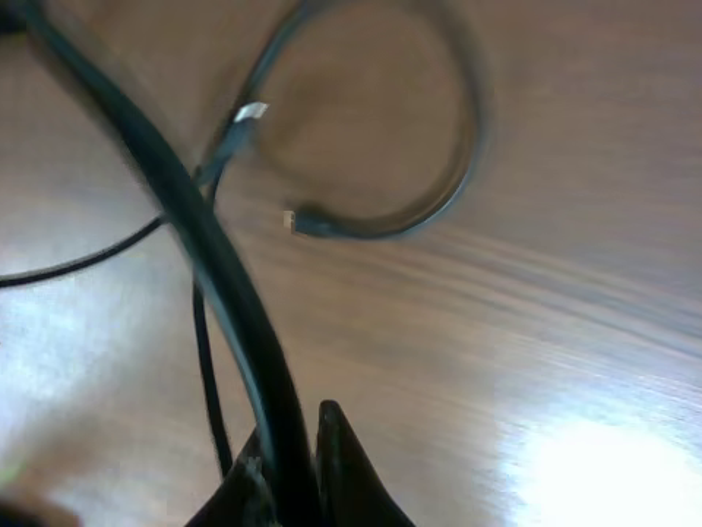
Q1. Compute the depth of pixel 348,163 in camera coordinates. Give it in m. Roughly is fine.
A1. Looks like 0.27 meters.

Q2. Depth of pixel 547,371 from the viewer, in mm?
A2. I'd say 284 millimeters.

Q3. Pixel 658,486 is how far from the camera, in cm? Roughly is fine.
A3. I'd say 29 centimeters.

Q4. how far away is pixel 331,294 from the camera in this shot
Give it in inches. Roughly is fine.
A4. Around 12 inches.

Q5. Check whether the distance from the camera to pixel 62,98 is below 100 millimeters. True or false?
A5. False

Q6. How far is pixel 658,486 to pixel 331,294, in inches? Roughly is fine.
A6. Best guess: 9 inches.

